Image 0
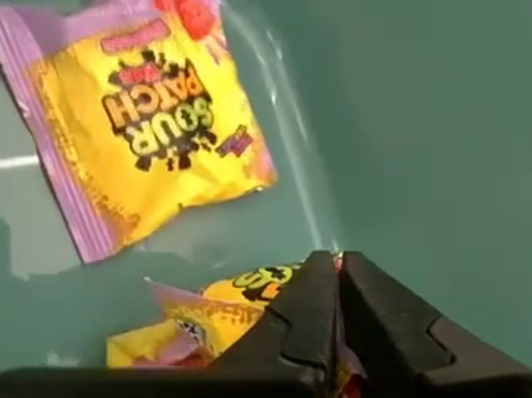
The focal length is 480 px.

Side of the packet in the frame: left.
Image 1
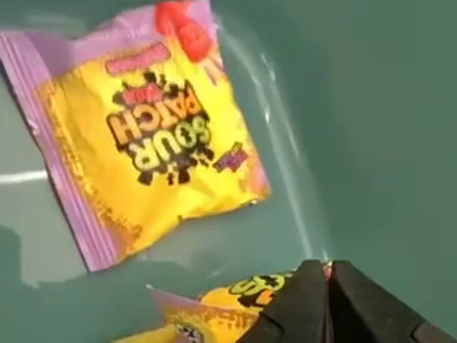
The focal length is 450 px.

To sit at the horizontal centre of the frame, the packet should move right.
